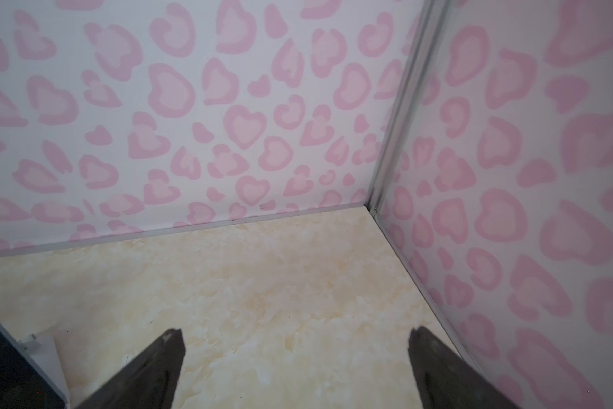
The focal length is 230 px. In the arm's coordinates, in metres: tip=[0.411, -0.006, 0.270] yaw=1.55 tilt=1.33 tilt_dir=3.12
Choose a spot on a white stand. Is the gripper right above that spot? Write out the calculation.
White stand: pixel (42, 356)
Where the gripper would land: below the picture
Offset right in the picture ≈ -0.338 m
Offset up in the picture ≈ 0.074 m
Picture right, in the arm's axes = (cos(yaw), sin(yaw)) = (cos(1.55), sin(1.55)) = (0.021, 1.000)
Picture up, in the arm's axes = (-sin(yaw), cos(yaw)) = (-1.000, 0.021)
Move = offset right × picture right + offset up × picture up = -0.338 × (0.021, 1.000) + 0.074 × (-1.000, 0.021) = (-0.081, -0.336) m
Target = tip + move = (0.411, -0.006) + (-0.081, -0.336) = (0.330, -0.342) m
Length of the move = √((-0.081)² + (-0.336)²) = 0.346 m
Lined up (within 0.02 m)? 0.346 ≥ 0.02, so no
